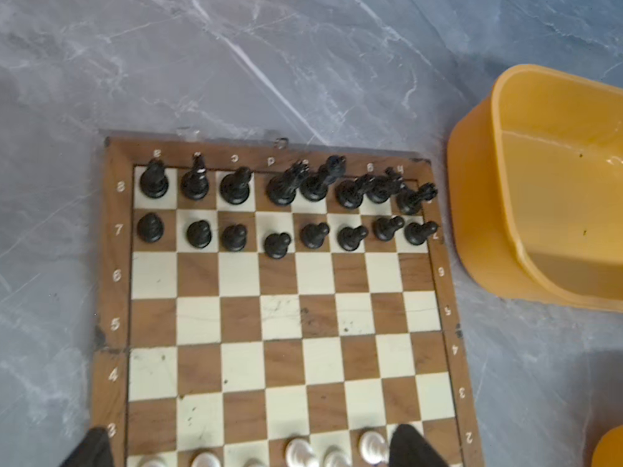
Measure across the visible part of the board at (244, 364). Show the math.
True size ≈ 23.8 cm
Edge pixels: (94, 364), (466, 364)
Size in the image = 466 − 94 = 372 px
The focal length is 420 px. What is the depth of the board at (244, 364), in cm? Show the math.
Depth = focal length × true size ÷ size in the image = 420 × 23.8 ÷ 372 = 26.9 cm
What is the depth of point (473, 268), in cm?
30.9
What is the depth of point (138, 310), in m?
0.24
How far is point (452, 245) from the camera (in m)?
0.33
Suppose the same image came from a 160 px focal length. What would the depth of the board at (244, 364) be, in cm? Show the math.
Depth = focal length × true size ÷ size in the image = 160 × 23.8 ÷ 372 = 10.2 cm
